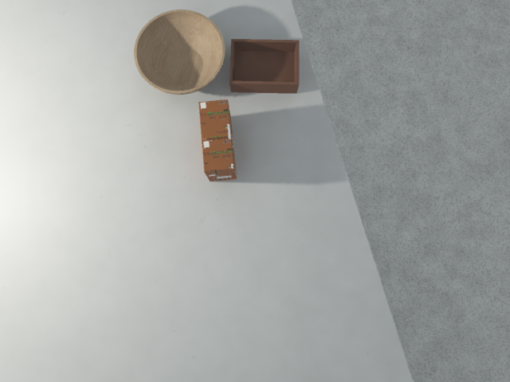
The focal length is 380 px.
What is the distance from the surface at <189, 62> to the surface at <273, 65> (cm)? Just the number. 15
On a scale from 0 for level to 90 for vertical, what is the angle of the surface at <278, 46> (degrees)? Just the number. 89
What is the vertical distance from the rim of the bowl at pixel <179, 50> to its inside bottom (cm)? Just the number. 5
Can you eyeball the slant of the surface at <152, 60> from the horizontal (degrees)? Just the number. 43
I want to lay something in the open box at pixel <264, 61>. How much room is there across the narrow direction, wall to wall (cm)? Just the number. 7
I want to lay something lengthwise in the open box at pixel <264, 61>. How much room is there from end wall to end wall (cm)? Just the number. 11
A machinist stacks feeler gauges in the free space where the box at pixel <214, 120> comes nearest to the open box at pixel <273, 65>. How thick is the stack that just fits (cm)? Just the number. 5
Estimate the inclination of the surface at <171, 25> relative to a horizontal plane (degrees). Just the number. 53
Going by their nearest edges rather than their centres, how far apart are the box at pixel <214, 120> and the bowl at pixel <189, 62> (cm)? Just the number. 3
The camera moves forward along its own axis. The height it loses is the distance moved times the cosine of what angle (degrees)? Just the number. 10
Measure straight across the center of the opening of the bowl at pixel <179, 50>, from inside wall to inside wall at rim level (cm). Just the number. 14
